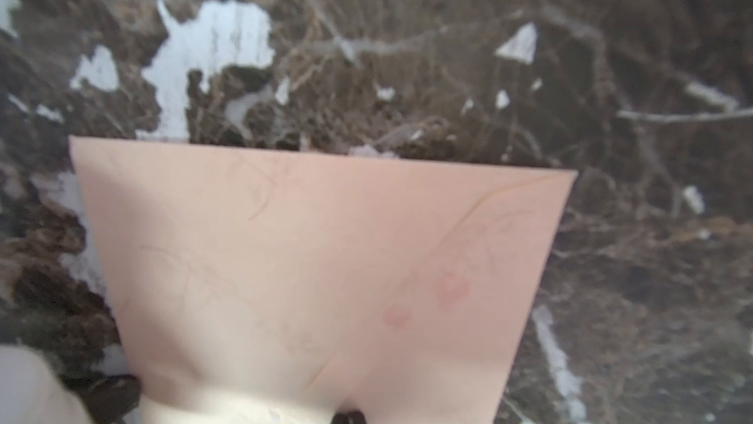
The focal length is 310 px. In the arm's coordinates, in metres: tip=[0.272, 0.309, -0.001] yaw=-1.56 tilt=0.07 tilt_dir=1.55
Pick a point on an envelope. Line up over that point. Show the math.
Envelope: pixel (317, 284)
Spot straight below the gripper: (343, 404)
Offset right in the image ≈ -0.007 m
Offset up in the image ≈ 0.041 m
Image right, in the arm's axes = (cos(yaw), sin(yaw)) = (cos(-1.56), sin(-1.56)) = (0.011, -1.000)
Image up, in the arm's axes = (-sin(yaw), cos(yaw)) = (1.000, 0.011)
Move = offset right · image right + offset up · image up = -0.007 · (0.011, -1.000) + 0.041 · (1.000, 0.011) = (0.041, 0.007) m
New position = tip + move = (0.272, 0.309) + (0.041, 0.007) = (0.313, 0.316) m
Distance to move = √(0.041² + 0.007²) = 0.042 m
Lined up before moving (within 0.02 m)? 0.042 ≥ 0.02, so no
